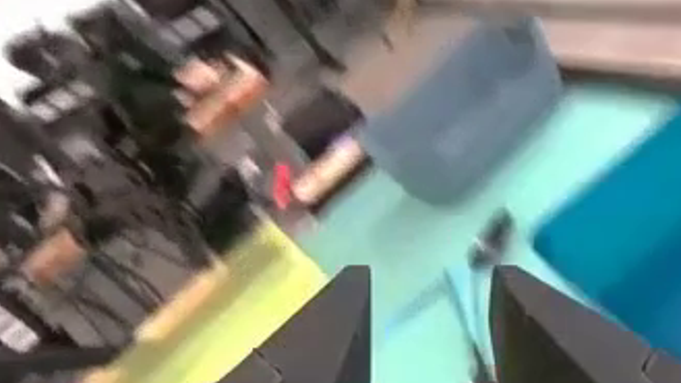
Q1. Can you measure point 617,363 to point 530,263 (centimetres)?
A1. approx. 38.2 cm

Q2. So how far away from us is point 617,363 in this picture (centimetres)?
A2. approx. 7.1 cm

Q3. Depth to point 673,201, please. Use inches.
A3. approx. 15.3 in

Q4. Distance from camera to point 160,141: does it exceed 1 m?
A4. no

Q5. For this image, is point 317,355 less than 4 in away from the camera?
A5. yes

